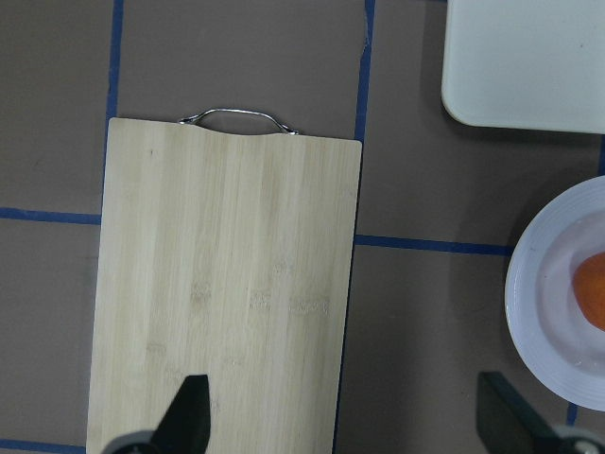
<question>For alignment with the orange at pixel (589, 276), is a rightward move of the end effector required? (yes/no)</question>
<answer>yes</answer>
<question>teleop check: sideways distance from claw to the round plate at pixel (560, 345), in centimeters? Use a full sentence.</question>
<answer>The lateral offset of the round plate at pixel (560, 345) from the gripper fingertips is 22.9 cm right.</answer>
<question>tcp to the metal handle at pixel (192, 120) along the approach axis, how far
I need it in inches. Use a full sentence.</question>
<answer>For the fingertips to be even with the metal handle at pixel (192, 120), the arm must advance 10.7 in.</answer>
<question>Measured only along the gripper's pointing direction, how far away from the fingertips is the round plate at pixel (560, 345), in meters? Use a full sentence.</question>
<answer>The forward distance from the fingertips along the tool axis to the round plate at pixel (560, 345) is 0.245 m.</answer>
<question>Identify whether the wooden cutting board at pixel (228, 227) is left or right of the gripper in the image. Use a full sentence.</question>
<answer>In the photo, the wooden cutting board at pixel (228, 227) is found to the left of the gripper.</answer>
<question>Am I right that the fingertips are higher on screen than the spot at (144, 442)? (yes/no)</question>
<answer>Yes.</answer>
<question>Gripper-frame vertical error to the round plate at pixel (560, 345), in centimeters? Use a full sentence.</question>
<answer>The up/down offset of the round plate at pixel (560, 345) from the tool axis, in the end effector's frame, is 8.0 cm down.</answer>
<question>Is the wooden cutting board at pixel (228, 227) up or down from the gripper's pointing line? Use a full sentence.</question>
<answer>For pointing at the wooden cutting board at pixel (228, 227), the required vertical shift in gripper coordinates is up.</answer>
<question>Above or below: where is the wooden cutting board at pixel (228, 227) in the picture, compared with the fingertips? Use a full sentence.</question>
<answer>The wooden cutting board at pixel (228, 227) appears above the fingertips in the picture.</answer>
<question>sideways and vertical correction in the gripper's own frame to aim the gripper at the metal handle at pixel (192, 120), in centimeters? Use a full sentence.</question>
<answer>The in-plane displacement from the gripper axis to the metal handle at pixel (192, 120) amounts to 12.0 cm left and 13.2 cm up.</answer>
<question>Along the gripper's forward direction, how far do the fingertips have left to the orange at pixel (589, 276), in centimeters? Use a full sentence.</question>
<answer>The orange at pixel (589, 276) lies ahead of the gripper tips, along the gripper axis, by 24.0 cm.</answer>
